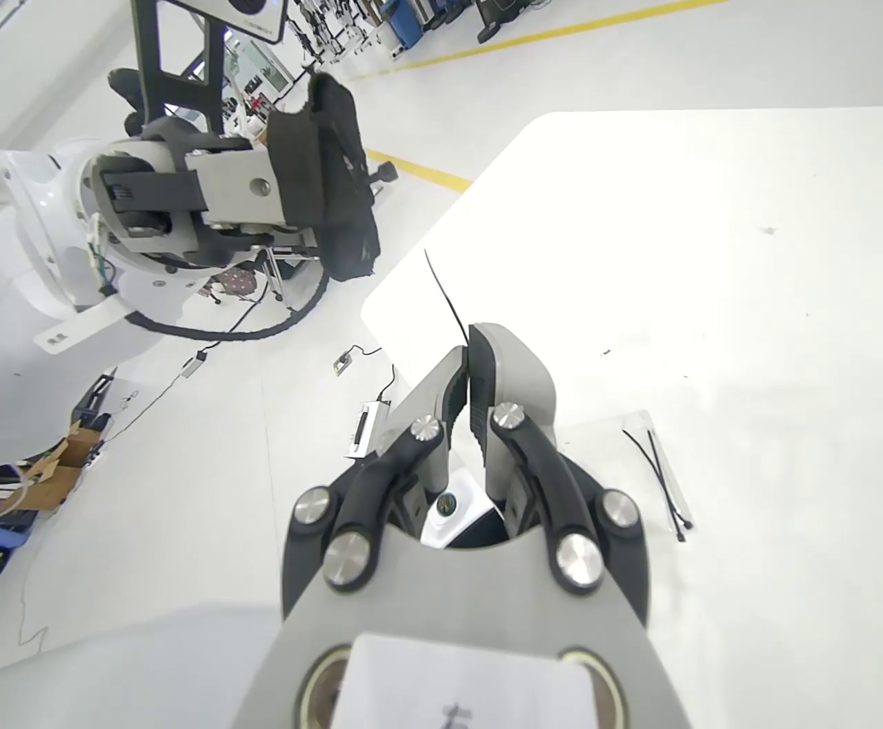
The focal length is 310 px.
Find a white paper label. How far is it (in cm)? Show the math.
Position in the image: (470, 683)
Endpoints: (343, 681), (592, 681)
Span in pixels = 592 - 343 = 249 px
True span ~ 3.7 cm
Depth = focal length * true span / span in pixels = 310 * 3.7 / 249 = 4.6 cm
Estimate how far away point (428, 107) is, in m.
3.057
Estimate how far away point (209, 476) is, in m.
1.891
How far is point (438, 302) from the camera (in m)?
0.542
